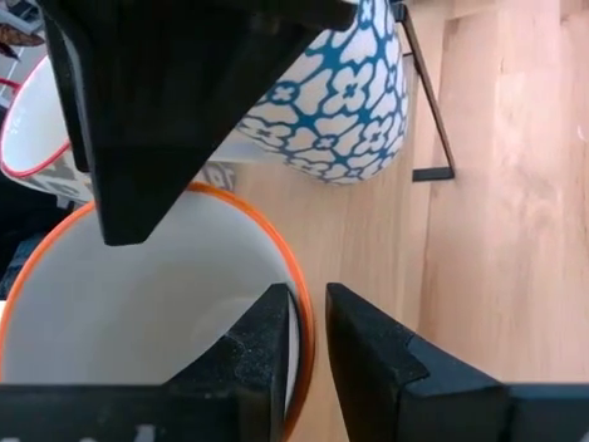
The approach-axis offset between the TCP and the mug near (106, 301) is 2.4 cm.
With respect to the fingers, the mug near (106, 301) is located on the left.
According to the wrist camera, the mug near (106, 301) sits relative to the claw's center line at 1.6 cm down.
